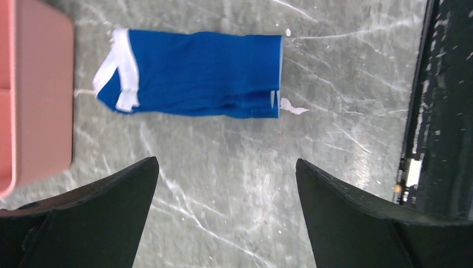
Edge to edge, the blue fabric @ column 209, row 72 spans 9.3 cm.
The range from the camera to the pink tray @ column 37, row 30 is 27.1 cm.
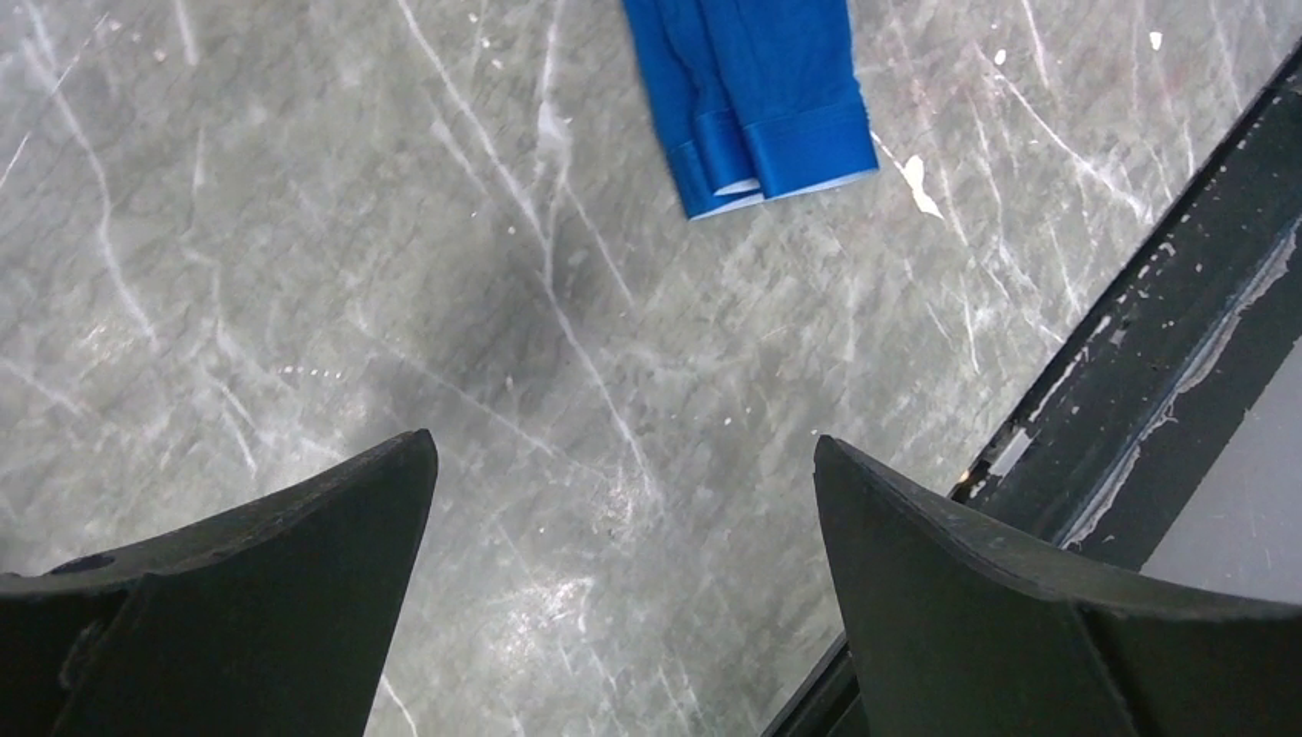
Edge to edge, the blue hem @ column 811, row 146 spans 3.0 cm.
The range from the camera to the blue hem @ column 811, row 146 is 27.0 cm.
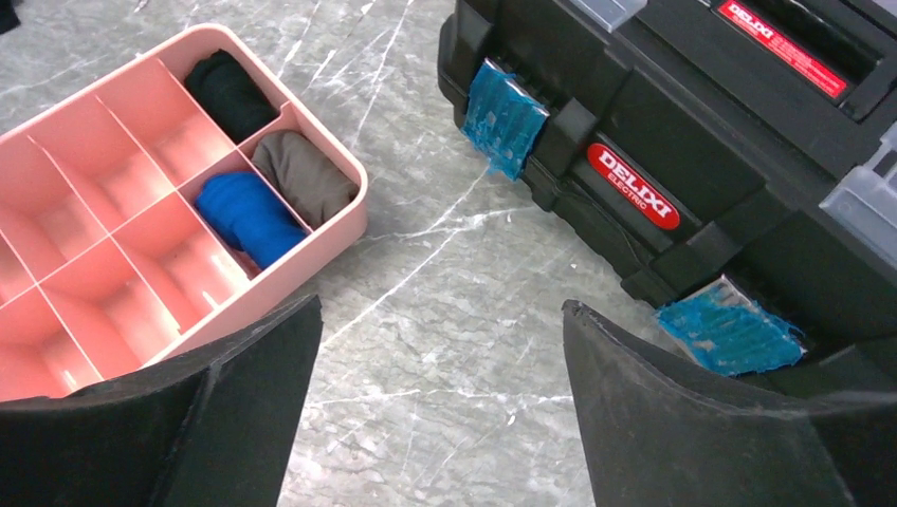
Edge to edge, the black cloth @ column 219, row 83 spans 5.1 cm.
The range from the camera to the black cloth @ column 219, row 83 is 41.7 cm.
